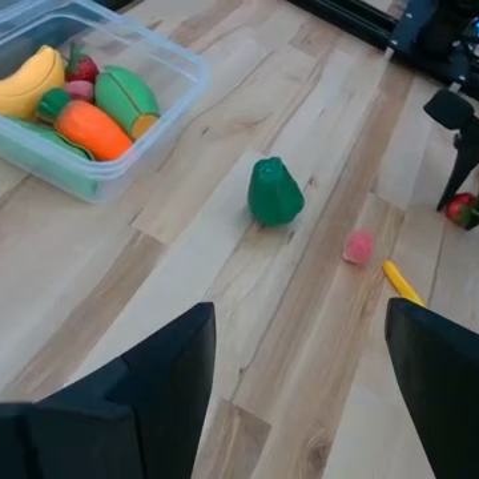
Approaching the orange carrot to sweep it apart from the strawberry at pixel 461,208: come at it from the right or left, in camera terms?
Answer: Right.
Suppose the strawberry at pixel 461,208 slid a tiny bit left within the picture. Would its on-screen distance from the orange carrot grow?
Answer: No.
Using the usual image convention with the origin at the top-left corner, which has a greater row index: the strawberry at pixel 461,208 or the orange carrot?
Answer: The strawberry.
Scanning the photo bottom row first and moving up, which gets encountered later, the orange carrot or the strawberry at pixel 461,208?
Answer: The orange carrot.
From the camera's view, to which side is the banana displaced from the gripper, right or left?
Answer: Left.
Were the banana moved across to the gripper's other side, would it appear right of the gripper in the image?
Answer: Yes.
